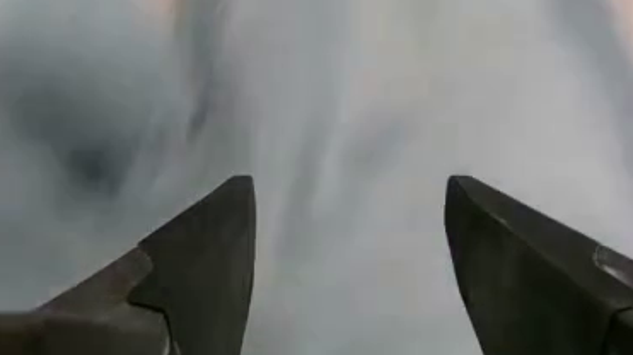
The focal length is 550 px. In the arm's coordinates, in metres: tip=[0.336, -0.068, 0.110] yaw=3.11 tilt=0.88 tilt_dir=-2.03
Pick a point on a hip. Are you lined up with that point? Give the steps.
Hip: at (345, 197)
Spot straight below the gripper: (193, 274)
Offset right in the image ~ 0.061 m
Offset up in the image ~ 0.034 m
Image right, in the arm's axes = (cos(yaw), sin(yaw)) = (cos(3.11), sin(3.11)) = (-1.000, 0.032)
Image up, in the arm's axes = (-sin(yaw), cos(yaw)) = (-0.032, -1.000)
Move = offset right * image right + offset up * image up = 0.061 * (-1.000, 0.032) + 0.034 * (-0.032, -1.000) = (-0.062, -0.032) m
Goal = tip + move = (0.336, -0.068) + (-0.062, -0.032) = (0.274, -0.100) m
Length of the move = sqrt((-0.062)**2 + (-0.032)**2) = 0.070 m
Lined up (within 0.02 m)? 0.070 >= 0.02, so no
